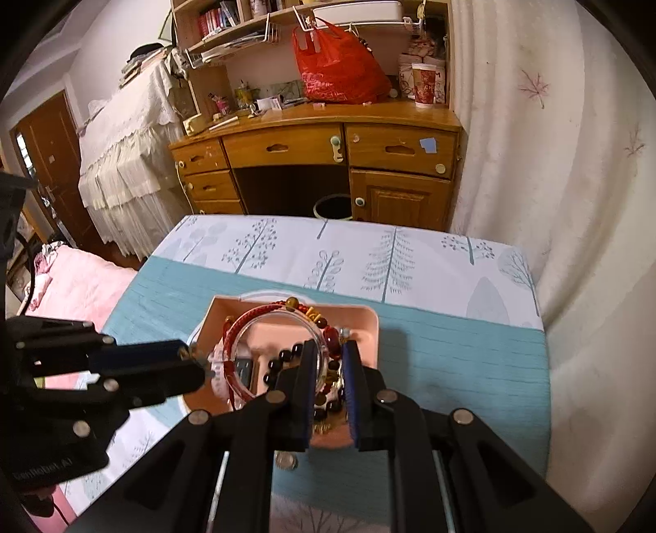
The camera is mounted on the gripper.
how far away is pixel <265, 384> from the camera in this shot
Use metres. Roughly 0.230 metres
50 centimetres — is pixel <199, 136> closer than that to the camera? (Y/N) N
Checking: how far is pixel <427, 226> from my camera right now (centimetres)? Roughly 82.5 centimetres
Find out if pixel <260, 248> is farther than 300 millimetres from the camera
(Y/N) Y
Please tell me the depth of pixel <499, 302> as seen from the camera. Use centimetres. Roughly 25.7 centimetres
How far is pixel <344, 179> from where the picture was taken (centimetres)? Roughly 81.8 centimetres
